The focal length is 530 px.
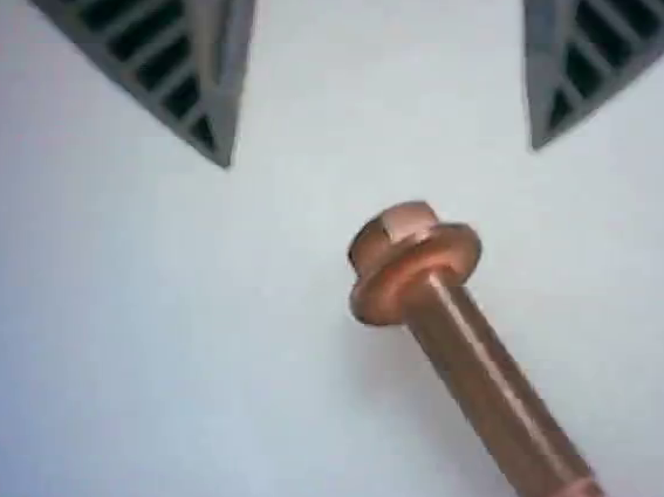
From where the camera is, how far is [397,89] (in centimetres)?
17.9

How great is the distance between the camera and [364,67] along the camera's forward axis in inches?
6.95

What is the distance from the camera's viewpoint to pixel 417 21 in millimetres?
169

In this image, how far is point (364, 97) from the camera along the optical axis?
0.594 feet

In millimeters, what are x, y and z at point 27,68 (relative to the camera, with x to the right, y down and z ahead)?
(-103, -61, 182)

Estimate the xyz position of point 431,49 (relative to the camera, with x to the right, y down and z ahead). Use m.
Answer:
(0.033, -0.065, 0.173)

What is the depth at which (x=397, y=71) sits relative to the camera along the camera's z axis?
6.94 inches

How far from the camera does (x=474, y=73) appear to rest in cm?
17.5

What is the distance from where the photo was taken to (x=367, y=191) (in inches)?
7.71

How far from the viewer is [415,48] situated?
0.567ft
